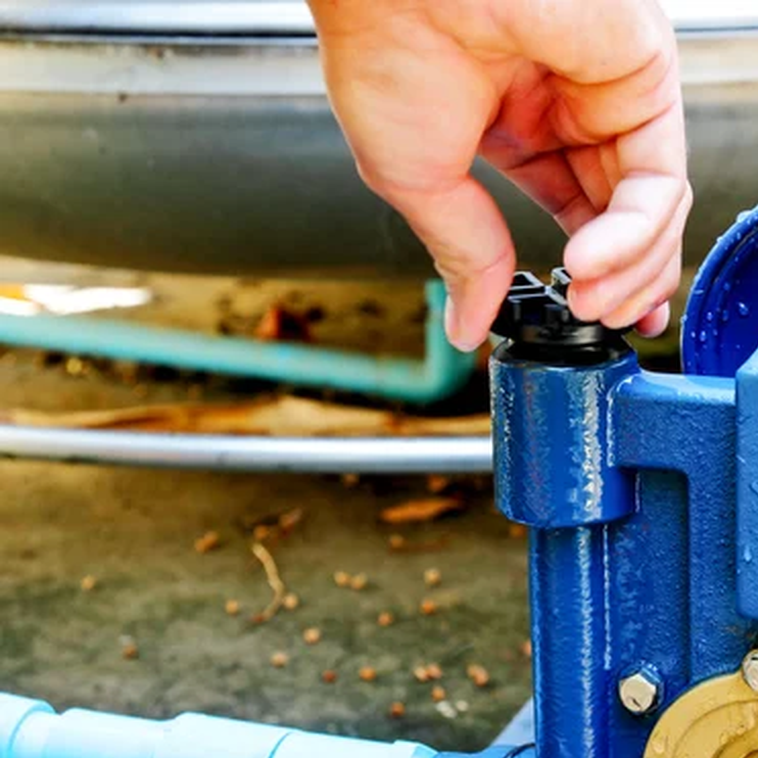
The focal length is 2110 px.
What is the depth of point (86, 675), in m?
0.998
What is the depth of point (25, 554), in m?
1.151
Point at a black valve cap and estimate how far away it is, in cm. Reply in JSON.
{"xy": [548, 315], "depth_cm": 61.4}
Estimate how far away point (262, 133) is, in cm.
96.0
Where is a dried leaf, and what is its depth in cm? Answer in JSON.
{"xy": [421, 509], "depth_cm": 120.7}
